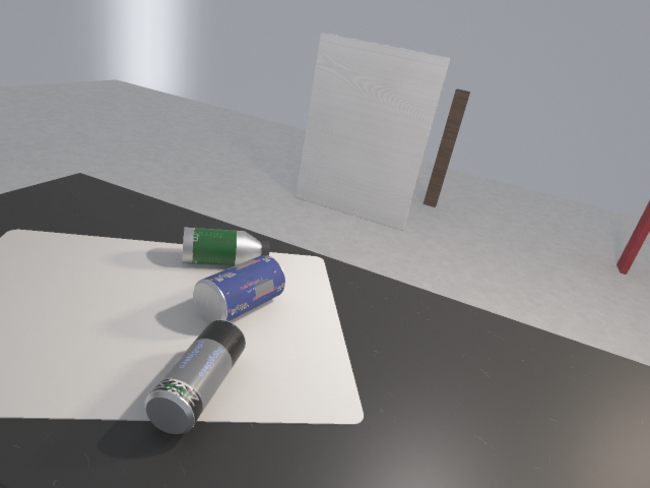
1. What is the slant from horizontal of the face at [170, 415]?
Approx. 90°.
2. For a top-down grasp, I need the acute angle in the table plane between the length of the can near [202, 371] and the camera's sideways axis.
Approx. 76°.
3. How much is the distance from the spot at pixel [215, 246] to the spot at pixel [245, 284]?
Approx. 5.4 in.
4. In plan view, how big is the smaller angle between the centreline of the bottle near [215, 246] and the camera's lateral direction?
Approx. 12°.
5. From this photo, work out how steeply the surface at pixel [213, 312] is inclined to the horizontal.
Approx. 90°.
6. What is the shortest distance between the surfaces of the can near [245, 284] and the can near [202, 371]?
Approx. 1.2 in.
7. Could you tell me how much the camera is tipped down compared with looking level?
Approx. 26°.
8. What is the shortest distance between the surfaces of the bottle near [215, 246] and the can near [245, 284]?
Approx. 1.5 in.
